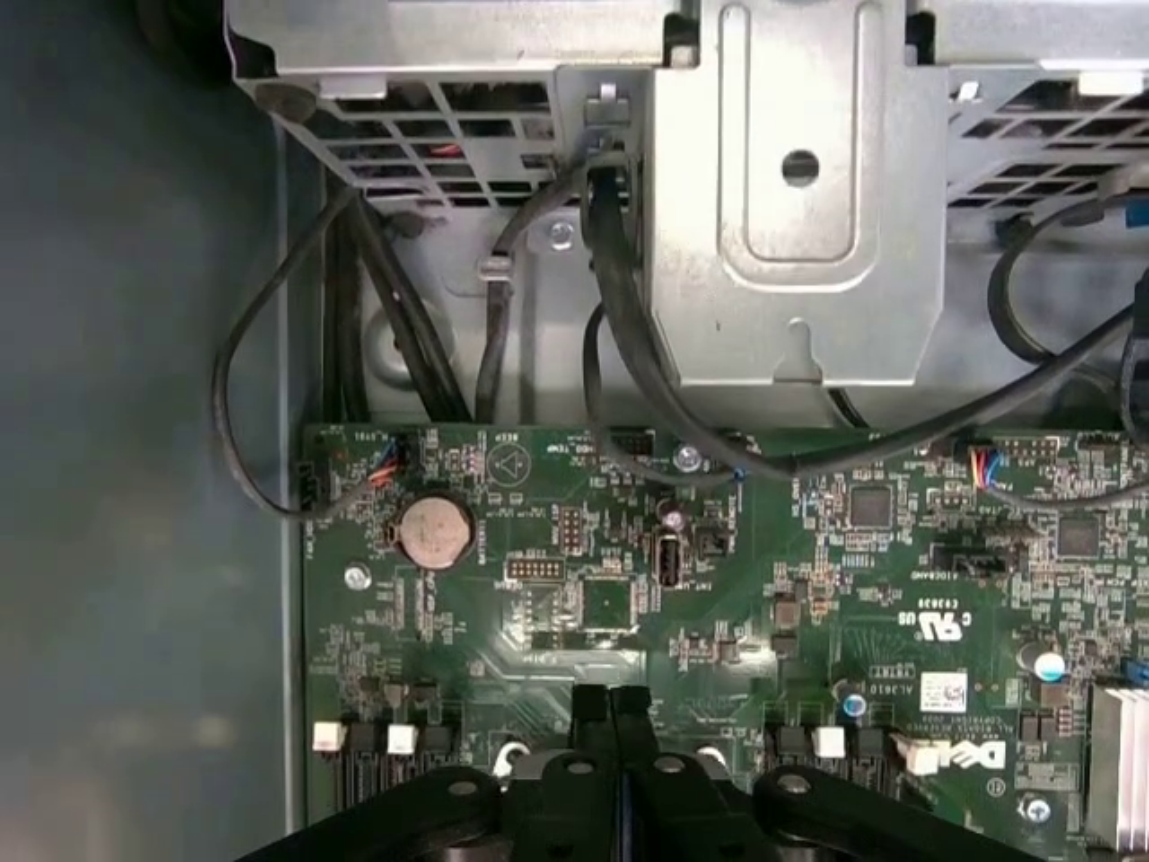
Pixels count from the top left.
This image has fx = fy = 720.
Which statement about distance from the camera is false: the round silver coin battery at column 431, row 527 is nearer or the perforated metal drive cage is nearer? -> the round silver coin battery is nearer
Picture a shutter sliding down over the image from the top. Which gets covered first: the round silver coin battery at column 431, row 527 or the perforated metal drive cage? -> the perforated metal drive cage
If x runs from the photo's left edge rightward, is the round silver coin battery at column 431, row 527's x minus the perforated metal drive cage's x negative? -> yes
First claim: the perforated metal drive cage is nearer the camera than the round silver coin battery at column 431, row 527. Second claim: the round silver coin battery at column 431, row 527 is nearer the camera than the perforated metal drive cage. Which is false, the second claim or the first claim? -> the second claim
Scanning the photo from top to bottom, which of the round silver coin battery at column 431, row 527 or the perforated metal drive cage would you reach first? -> the perforated metal drive cage
